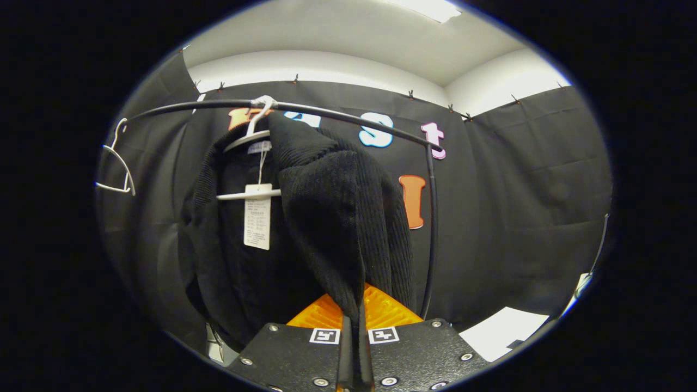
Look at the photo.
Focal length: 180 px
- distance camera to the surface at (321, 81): 906 mm
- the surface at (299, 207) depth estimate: 128 mm
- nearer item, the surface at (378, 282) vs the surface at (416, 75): the surface at (378, 282)
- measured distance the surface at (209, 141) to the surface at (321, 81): 827 mm
